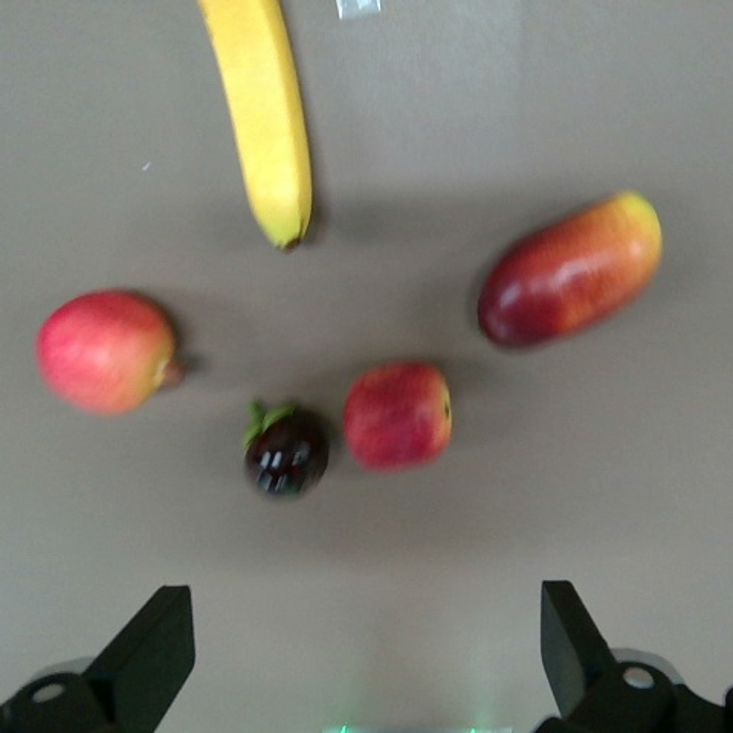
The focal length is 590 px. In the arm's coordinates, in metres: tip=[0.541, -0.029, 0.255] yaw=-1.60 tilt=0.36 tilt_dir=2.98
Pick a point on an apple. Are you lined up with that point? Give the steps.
Apple: at (397, 405)
Where the gripper would land: (409, 298)
Offset right in the image ≈ -0.006 m
Offset up in the image ≈ -0.051 m
Image right, in the arm's axes = (cos(yaw), sin(yaw)) = (cos(-1.60), sin(-1.60)) = (-0.029, -1.000)
Image up, in the arm's axes = (-sin(yaw), cos(yaw)) = (1.000, -0.029)
Move = offset right × image right + offset up × image up = -0.006 × (-0.029, -1.000) + (-0.051) × (1.000, -0.029) = (-0.051, 0.007) m
New position = tip + move = (0.541, -0.029) + (-0.051, 0.007) = (0.490, -0.022) m
Length of the move = √((-0.051)² + 0.007²) = 0.051 m
Lined up (within 0.02 m)? 0.051 ≥ 0.02, so no
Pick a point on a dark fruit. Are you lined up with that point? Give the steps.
Dark fruit: at (286, 439)
Where the gripper would land: (409, 298)
Offset right in the image ≈ -0.084 m
Offset up in the image ≈ -0.084 m
Image right, in the arm's axes = (cos(yaw), sin(yaw)) = (cos(-1.60), sin(-1.60)) = (-0.029, -1.000)
Image up, in the arm's axes = (-sin(yaw), cos(yaw)) = (1.000, -0.029)
Move = offset right × image right + offset up × image up = -0.084 × (-0.029, -1.000) + (-0.084) × (1.000, -0.029) = (-0.082, 0.086) m
New position = tip + move = (0.541, -0.029) + (-0.082, 0.086) = (0.459, 0.057) m
Length of the move = √((-0.082)² + 0.086²) = 0.119 m
Lined up (within 0.02 m)? 0.119 ≥ 0.02, so no
